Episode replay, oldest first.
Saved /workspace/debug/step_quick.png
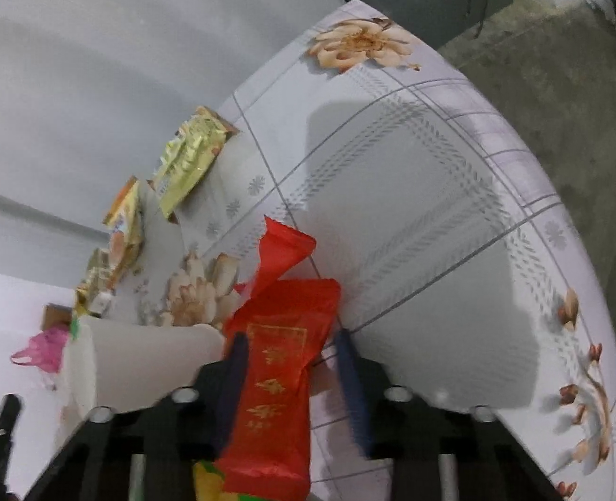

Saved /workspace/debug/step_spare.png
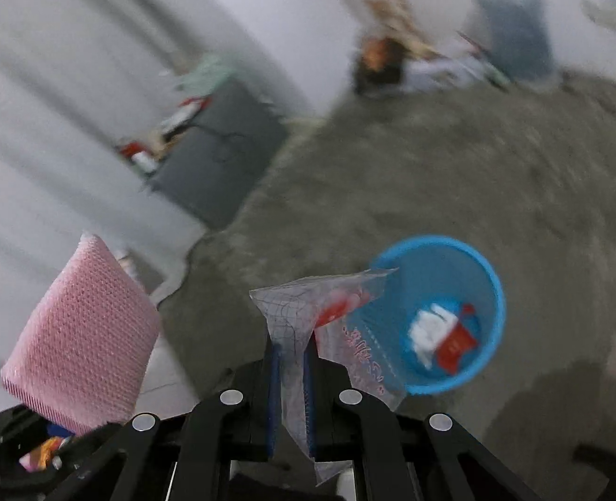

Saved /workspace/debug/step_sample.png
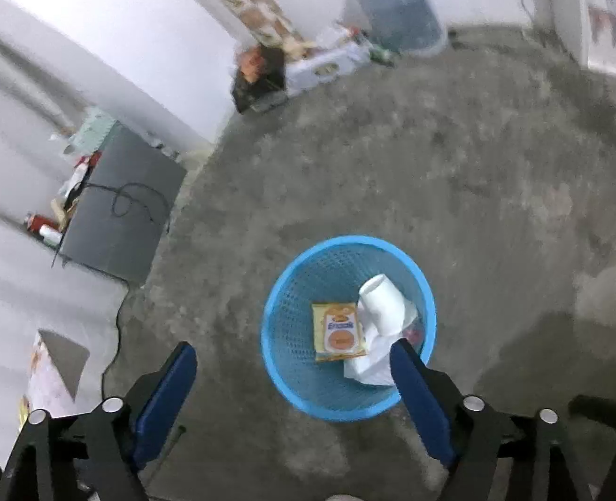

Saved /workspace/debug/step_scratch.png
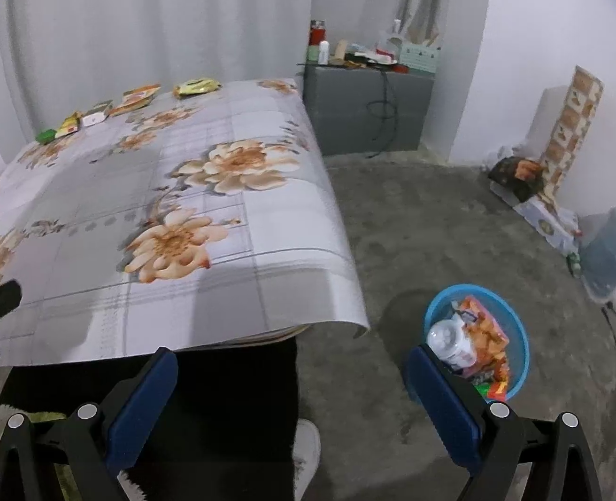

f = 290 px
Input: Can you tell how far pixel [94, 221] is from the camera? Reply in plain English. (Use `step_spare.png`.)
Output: Estimated at 93.7 cm.
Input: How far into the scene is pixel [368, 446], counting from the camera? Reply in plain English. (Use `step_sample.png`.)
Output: 44.1 cm or so.
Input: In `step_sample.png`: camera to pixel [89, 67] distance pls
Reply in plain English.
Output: 68.4 cm or so.
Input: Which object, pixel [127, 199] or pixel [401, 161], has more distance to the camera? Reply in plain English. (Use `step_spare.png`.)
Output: Looks like pixel [127, 199].
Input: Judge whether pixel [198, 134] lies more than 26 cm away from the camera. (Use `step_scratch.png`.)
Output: yes
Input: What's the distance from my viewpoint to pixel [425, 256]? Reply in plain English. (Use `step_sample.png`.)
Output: About 52.2 cm.
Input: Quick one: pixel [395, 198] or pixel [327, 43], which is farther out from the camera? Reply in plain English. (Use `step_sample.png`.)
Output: I'd go with pixel [327, 43].
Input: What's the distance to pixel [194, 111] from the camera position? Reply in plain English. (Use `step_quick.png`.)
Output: Maybe 76.8 cm.
